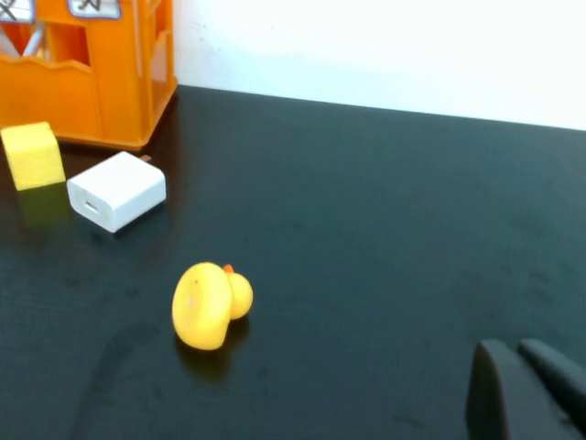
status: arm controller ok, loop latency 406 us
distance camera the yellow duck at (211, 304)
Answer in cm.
32.7
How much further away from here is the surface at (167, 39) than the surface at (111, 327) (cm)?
18.0
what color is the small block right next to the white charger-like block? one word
Yellow
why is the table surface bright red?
The table surface isn't red, it's black.
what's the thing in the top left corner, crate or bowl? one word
Crate
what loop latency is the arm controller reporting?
The arm controller reports a loop latency of 406 us.
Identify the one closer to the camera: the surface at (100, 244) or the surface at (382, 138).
surface at (100, 244)
